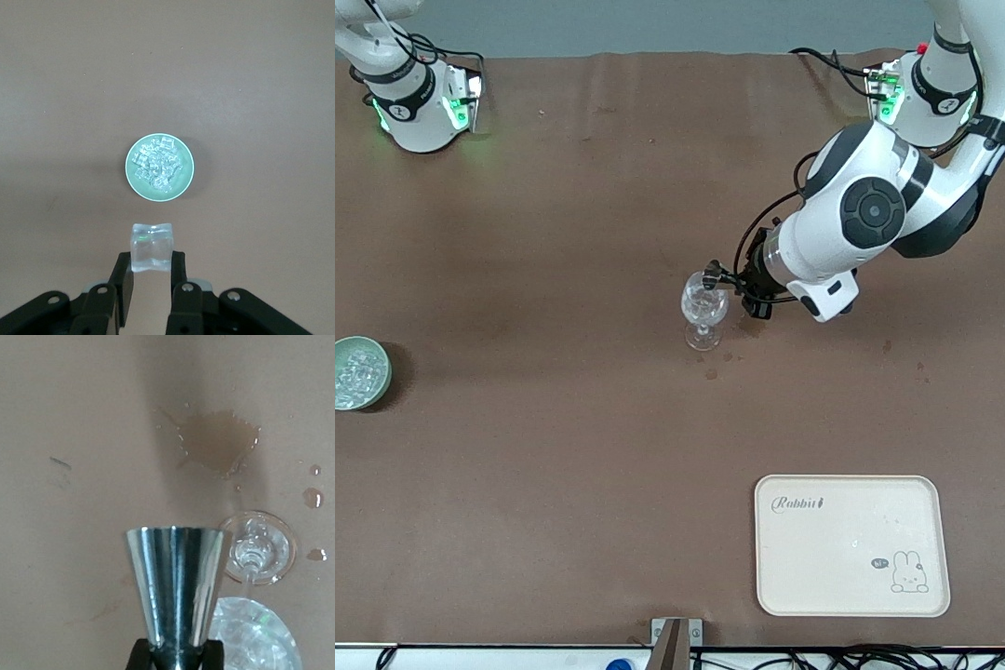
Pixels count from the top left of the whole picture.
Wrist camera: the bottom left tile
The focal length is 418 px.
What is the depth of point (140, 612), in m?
0.403
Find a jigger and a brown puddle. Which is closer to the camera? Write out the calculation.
Jigger: pixel (173, 582), depth ≈ 13.6 cm
Brown puddle: pixel (216, 441), depth ≈ 31.5 cm
Depths: 13.6 < 31.5
Closer to the camera: jigger
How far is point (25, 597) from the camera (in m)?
0.425
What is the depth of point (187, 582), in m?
0.136
